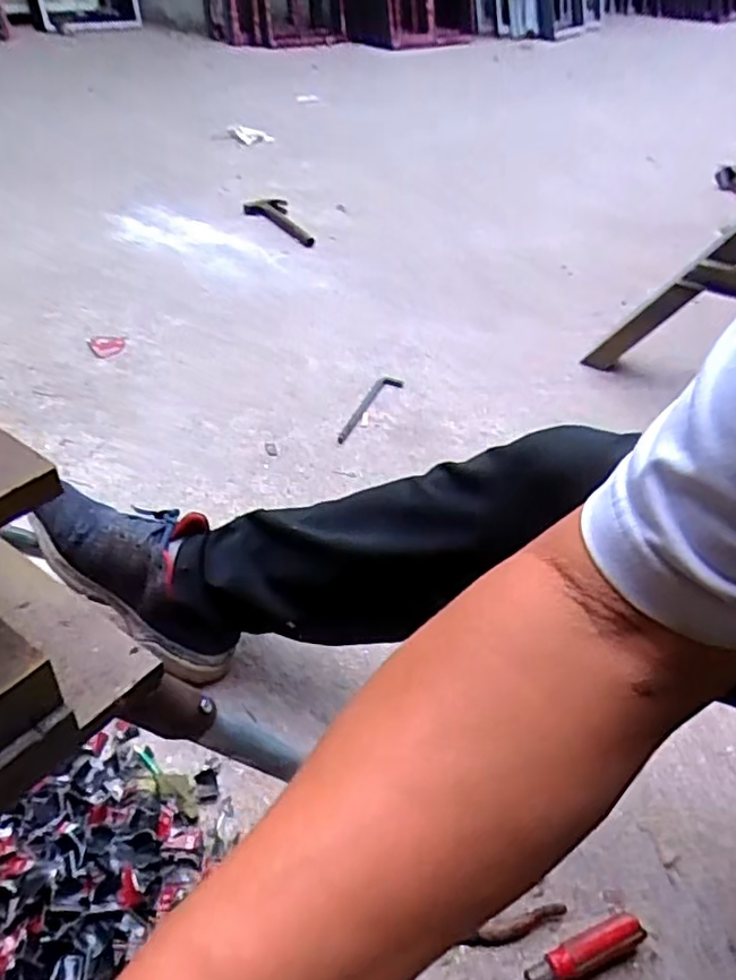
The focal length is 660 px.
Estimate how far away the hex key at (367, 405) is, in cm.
115.2
